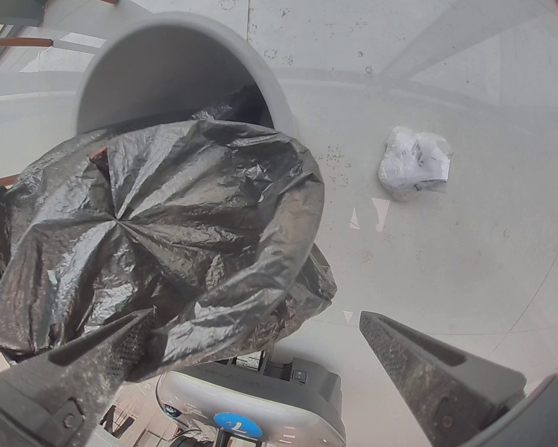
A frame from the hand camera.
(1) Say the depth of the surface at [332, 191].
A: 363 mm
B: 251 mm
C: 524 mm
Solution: A
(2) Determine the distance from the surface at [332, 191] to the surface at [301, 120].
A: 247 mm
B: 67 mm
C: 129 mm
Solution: C
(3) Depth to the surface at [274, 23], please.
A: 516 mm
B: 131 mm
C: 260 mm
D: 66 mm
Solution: C
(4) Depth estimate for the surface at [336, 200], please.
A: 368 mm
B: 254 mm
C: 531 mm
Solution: A
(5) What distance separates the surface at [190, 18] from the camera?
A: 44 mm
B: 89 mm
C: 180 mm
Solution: B
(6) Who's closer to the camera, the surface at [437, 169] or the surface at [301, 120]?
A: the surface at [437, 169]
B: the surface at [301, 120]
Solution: A
